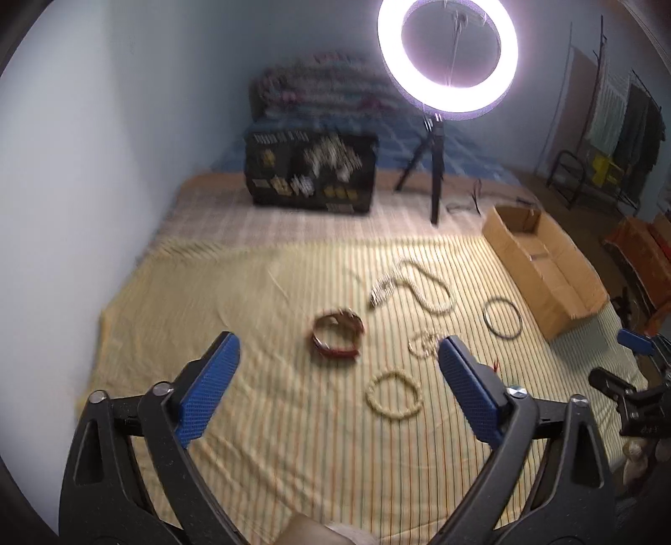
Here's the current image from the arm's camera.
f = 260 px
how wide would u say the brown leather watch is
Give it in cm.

6.0 centimeters

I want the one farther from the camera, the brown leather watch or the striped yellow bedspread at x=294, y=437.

the brown leather watch

